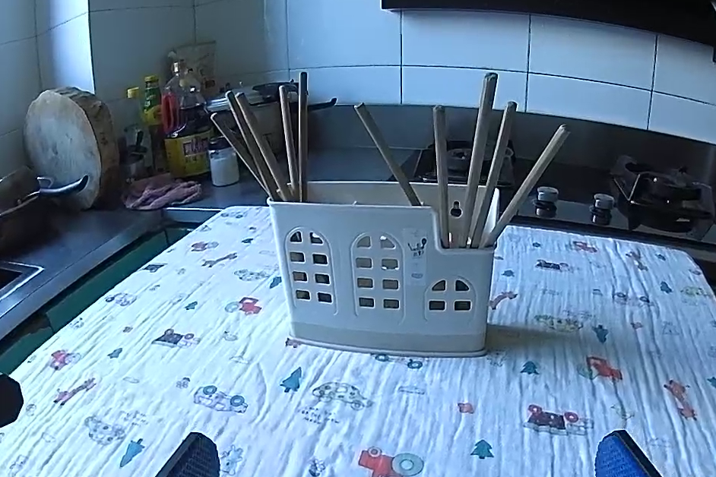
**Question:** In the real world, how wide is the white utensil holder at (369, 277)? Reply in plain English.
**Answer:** About 18.6 cm across.

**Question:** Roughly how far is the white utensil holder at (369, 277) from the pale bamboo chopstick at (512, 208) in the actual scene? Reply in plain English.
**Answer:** I'd say 13.3 cm.

